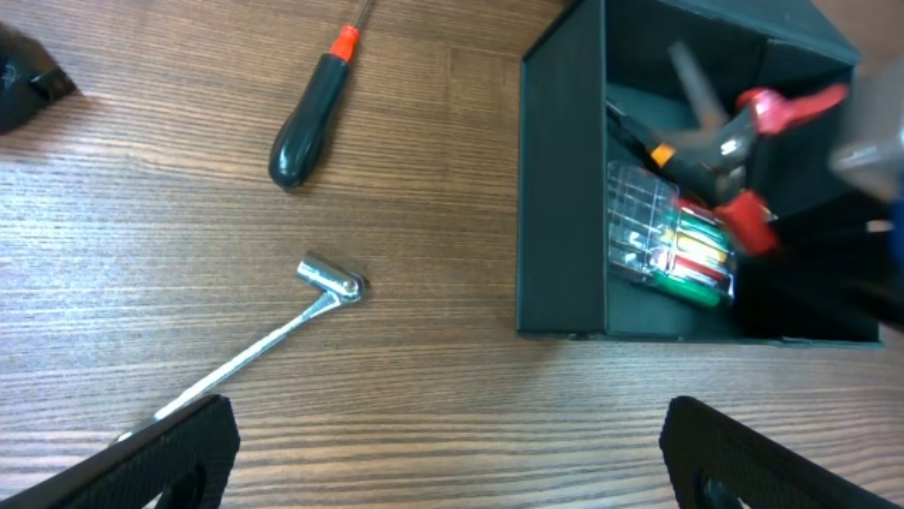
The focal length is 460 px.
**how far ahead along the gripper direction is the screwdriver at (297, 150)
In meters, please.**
0.156m

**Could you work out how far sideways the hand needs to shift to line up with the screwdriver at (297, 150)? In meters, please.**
0.077m to the left

